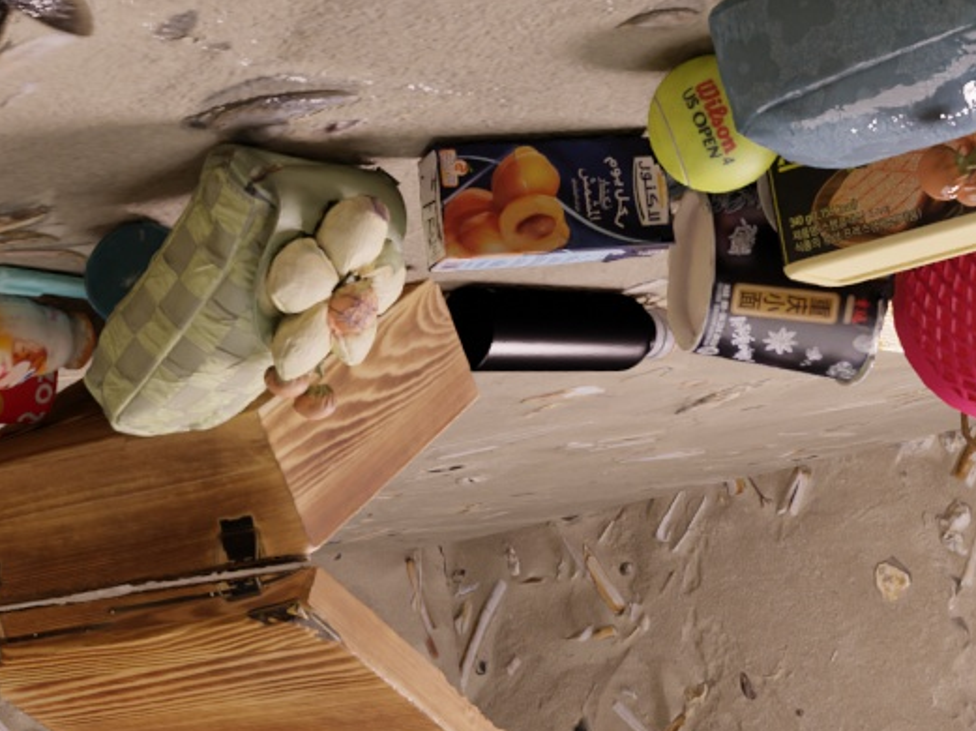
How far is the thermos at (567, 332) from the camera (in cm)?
131.1
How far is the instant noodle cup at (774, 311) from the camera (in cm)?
105.6
